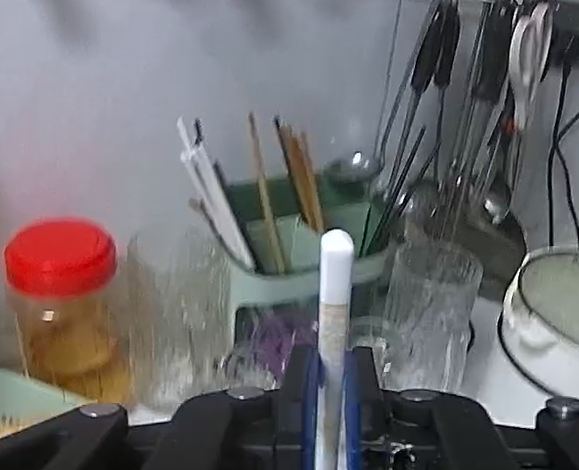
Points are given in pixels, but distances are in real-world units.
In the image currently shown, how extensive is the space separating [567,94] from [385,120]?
0.306m

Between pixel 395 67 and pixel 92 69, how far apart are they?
12.24 inches

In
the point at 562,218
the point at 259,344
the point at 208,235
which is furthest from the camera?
the point at 562,218

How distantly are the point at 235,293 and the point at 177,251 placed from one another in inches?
2.41

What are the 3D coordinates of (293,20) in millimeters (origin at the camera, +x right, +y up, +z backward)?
(2, 195, -587)

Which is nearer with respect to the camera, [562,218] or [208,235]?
[208,235]

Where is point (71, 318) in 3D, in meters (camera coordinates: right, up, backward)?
(-0.170, -0.066, -0.502)

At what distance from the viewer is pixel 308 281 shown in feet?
1.870

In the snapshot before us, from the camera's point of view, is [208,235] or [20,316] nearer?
[20,316]

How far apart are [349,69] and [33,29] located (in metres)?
0.307

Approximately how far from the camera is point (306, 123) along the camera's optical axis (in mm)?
648

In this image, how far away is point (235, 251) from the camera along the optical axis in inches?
21.79

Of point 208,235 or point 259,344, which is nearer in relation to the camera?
point 259,344

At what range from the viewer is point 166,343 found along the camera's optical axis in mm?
554

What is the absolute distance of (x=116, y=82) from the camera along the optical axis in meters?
0.537

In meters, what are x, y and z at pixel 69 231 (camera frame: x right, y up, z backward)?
(-0.182, 0.002, -0.532)

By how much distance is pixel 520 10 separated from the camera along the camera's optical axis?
55.7cm

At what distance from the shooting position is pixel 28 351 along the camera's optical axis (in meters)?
0.513

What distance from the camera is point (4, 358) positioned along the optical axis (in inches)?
23.65

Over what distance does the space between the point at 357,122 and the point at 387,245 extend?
13.6 cm

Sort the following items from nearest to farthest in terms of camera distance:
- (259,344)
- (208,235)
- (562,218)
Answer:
(259,344), (208,235), (562,218)

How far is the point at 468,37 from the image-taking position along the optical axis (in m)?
0.615

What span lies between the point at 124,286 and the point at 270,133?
204mm
